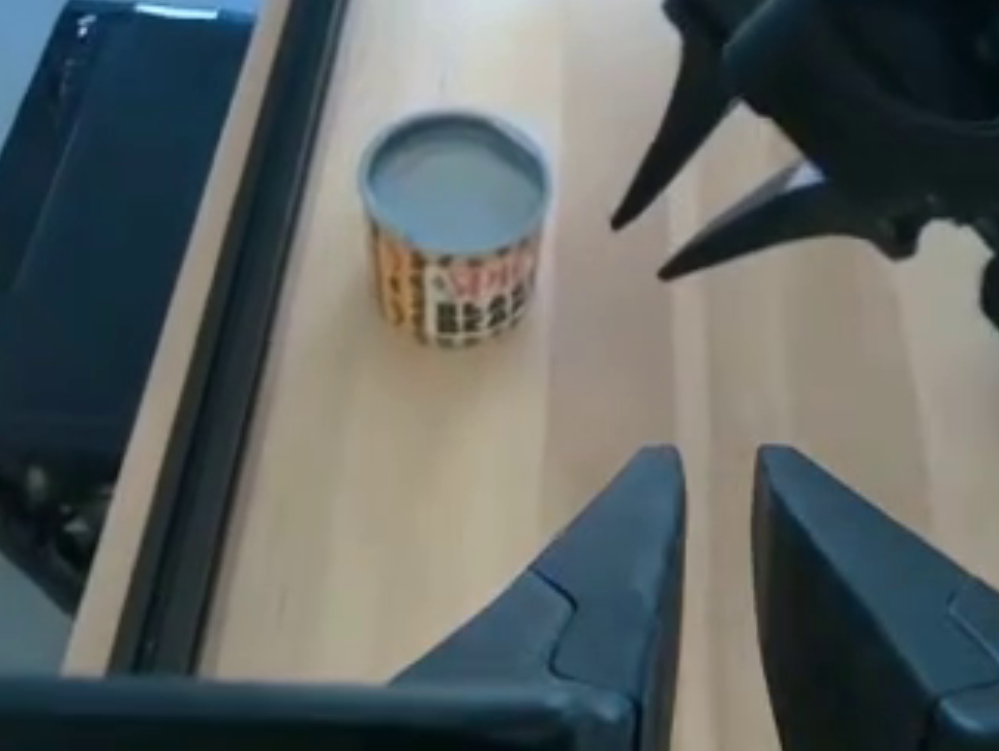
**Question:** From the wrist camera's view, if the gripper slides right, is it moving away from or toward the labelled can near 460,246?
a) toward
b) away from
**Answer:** b) away from

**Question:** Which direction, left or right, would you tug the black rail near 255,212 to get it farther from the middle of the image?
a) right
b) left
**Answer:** b) left

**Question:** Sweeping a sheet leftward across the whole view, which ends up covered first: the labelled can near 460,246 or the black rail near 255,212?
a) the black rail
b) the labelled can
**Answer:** b) the labelled can

